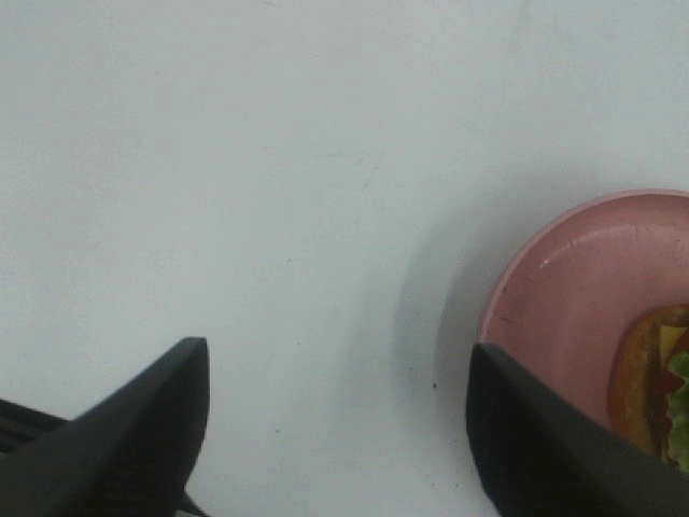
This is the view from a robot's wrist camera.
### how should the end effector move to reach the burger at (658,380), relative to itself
0.143 metres right / 0.075 metres down / 0.101 metres forward.

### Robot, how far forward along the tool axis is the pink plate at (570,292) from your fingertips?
0.160 metres.

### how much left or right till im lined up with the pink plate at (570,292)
0.125 metres right.

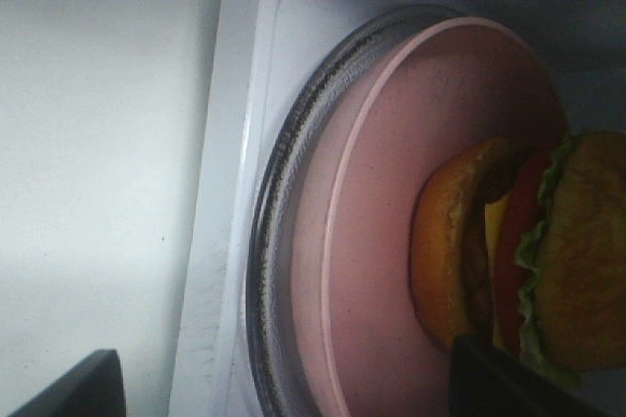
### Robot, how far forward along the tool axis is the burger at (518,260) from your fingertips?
0.073 metres.

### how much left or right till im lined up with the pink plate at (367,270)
0.038 metres right.

